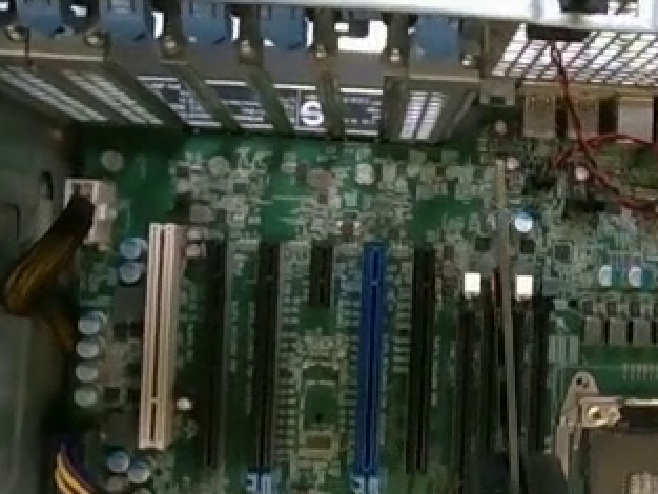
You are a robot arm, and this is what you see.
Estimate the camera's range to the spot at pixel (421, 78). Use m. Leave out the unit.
0.232
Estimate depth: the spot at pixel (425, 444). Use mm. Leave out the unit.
327
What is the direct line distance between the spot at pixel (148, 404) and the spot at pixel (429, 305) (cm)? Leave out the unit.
11.4
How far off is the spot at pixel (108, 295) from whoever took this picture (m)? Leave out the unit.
0.343
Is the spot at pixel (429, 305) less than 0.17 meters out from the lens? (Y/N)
N
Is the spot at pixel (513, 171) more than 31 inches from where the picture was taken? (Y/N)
N
